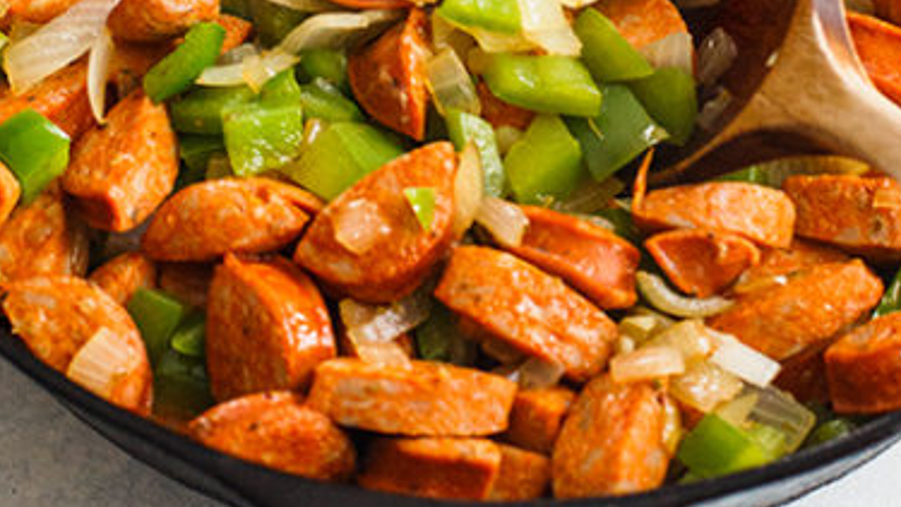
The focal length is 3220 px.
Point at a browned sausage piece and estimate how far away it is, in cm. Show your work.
Position in the image: (412, 397)
Edges: (311, 390), (510, 404)
Span in pixels = sqrt((510 - 311)^2 + (404 - 390)^2) = 199 px
Actual span: about 3.2 cm
Depth = focal length * actual span / span in pixels = 3220 * 3.2 / 199 = 51.8 cm
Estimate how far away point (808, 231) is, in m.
0.554
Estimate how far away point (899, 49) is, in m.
0.572
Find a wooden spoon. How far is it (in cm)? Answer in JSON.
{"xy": [844, 114], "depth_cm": 53.0}
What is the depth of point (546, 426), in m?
0.531
